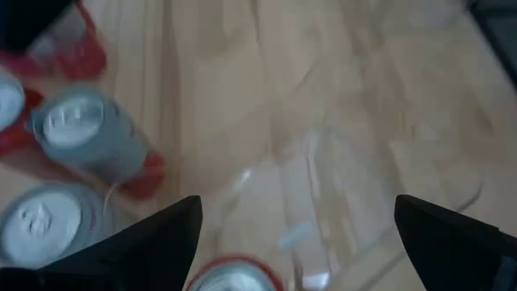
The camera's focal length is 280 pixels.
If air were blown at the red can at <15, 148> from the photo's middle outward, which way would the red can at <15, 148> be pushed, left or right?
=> Left.
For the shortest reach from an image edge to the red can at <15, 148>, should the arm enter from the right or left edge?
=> Left.
